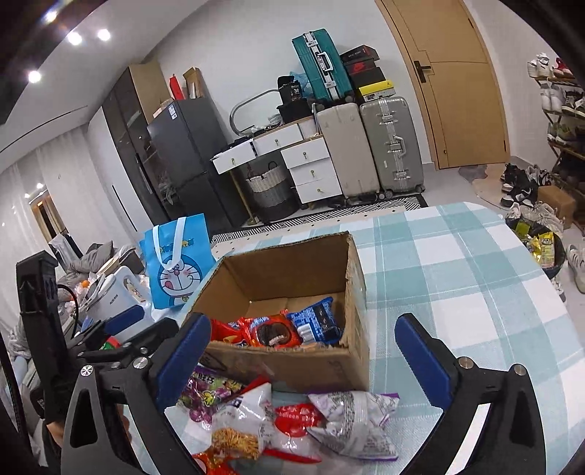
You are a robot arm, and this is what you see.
**How much distance separates the camera from the surface at (442,157)? Answer in a sentence.**
I'd say 2.03 metres.

**I'd like the distance from the camera to the surface at (141,189). Tell me briefly.**
Around 2.69 metres.

**Work out how far the surface at (454,361) is from the camera's viewpoint. Answer in a sentence.**
The camera is 0.06 metres from the surface at (454,361).

